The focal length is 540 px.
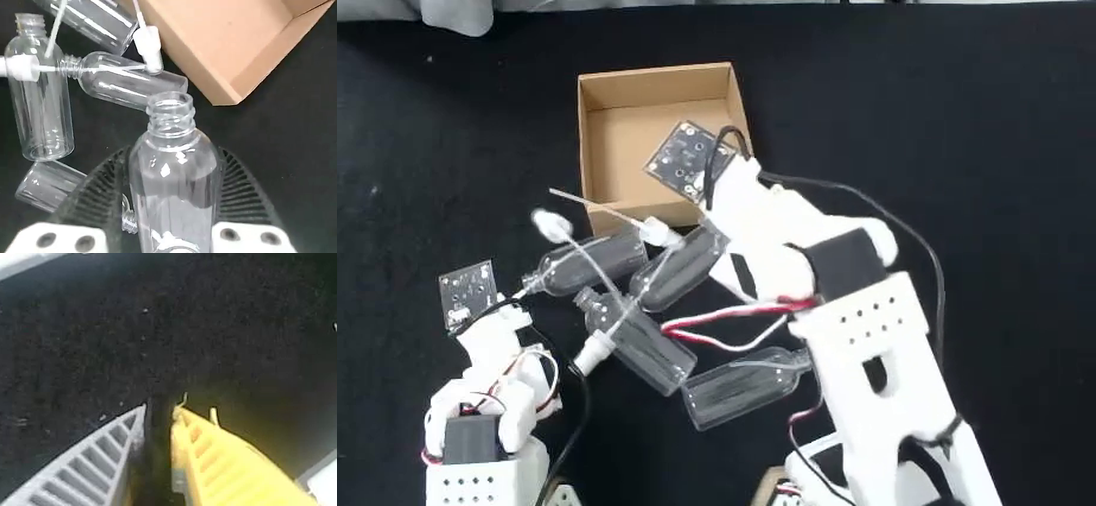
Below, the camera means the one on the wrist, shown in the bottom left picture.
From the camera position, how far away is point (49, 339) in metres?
0.134

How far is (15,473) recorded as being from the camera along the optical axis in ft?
0.442

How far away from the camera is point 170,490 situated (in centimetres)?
13.1

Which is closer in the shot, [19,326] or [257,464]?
[257,464]

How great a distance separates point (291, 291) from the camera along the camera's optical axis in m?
0.137

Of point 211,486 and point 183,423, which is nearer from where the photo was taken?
point 211,486

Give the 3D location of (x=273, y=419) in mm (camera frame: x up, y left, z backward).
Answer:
(-10, -27, -137)

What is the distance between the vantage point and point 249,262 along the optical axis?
136 millimetres

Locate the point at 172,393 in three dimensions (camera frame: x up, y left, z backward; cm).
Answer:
(-0.4, -0.1, -13.6)

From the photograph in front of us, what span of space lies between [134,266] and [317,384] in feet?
0.183

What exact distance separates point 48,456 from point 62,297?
39 mm

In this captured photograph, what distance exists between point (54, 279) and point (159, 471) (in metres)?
0.053

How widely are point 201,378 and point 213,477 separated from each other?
3.3 centimetres

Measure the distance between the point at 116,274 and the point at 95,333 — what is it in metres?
0.015

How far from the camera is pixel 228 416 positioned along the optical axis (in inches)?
5.38

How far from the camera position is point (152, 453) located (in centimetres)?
13.2

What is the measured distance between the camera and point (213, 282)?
13.6cm

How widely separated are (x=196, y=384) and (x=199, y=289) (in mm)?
24

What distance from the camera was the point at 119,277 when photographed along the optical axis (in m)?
0.135

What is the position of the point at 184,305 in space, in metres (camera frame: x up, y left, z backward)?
(0.019, -0.004, -0.136)
